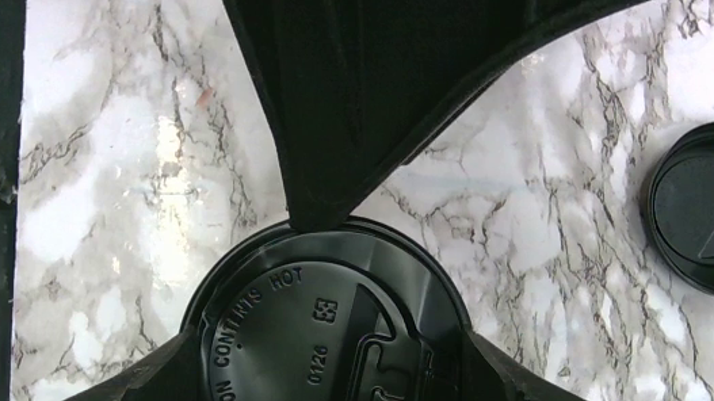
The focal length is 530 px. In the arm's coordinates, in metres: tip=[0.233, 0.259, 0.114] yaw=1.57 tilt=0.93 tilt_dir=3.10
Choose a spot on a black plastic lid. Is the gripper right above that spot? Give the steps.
Black plastic lid: at (710, 195)
Going straight down, the gripper lands at: (330, 349)
Error right in the picture ~ 0.202 m
Error up in the picture ~ 0.069 m
Picture right, in the arm's axes = (cos(yaw), sin(yaw)) = (cos(1.57), sin(1.57)) = (0.001, 1.000)
Picture up, in the arm's axes = (-sin(yaw), cos(yaw)) = (-1.000, 0.001)
Move = error right * picture right + error up * picture up = 0.202 * (0.001, 1.000) + 0.069 * (-1.000, 0.001) = (-0.069, 0.202) m
Goal = tip + move = (0.233, 0.259) + (-0.069, 0.202) = (0.164, 0.461) m
Length of the move = sqrt((-0.069)**2 + 0.202**2) = 0.213 m
Lined up (within 0.02 m)? 0.213 >= 0.02, so no
